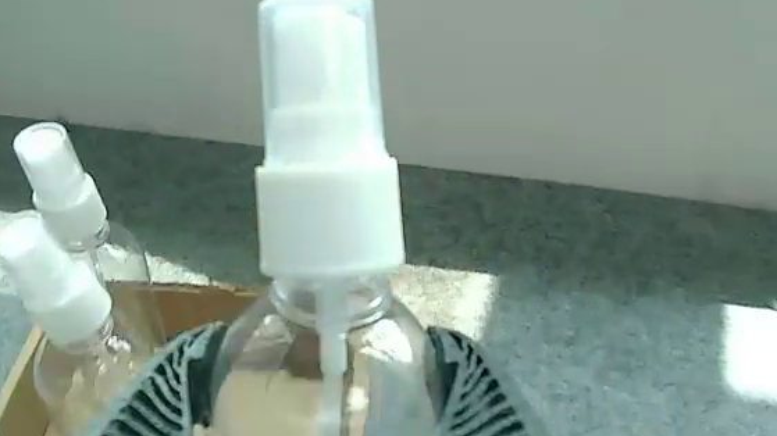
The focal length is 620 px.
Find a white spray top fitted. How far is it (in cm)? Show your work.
Pixel: (61, 292)
Opposite edges: (8, 223), (93, 334)
Size in pixels = √((93 - 8)² + (334 - 223)²) = 140 px
Physical size ≈ 4.4 cm
Distance from the camera = focal length × physical size / size in pixels = 620 × 4.4 / 140 = 19.5 cm
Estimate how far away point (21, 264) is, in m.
0.19
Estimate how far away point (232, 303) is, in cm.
31.5
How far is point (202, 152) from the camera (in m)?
0.46
